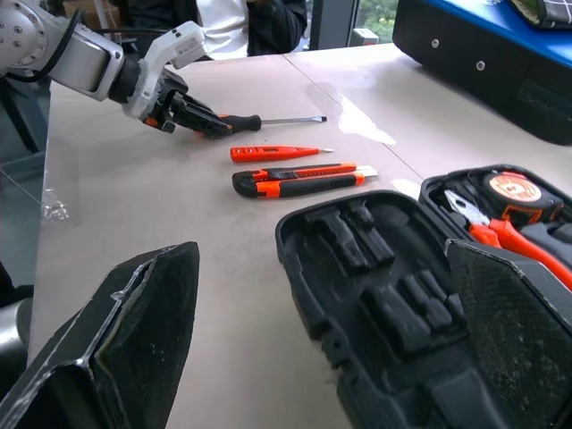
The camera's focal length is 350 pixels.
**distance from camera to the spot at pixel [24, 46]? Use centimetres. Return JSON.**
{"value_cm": 28.6}

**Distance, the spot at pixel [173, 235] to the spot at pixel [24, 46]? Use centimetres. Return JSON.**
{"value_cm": 19.7}

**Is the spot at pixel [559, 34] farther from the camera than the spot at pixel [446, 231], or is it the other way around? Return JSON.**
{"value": "spot at pixel [559, 34]"}

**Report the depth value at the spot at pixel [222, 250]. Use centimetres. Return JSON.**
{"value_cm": 30.5}

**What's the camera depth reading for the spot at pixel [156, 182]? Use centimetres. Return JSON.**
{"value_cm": 36.9}

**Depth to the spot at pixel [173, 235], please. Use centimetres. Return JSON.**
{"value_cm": 31.7}

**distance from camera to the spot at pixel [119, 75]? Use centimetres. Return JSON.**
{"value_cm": 34.1}

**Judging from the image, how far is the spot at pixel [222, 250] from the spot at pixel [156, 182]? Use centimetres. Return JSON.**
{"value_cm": 12.1}

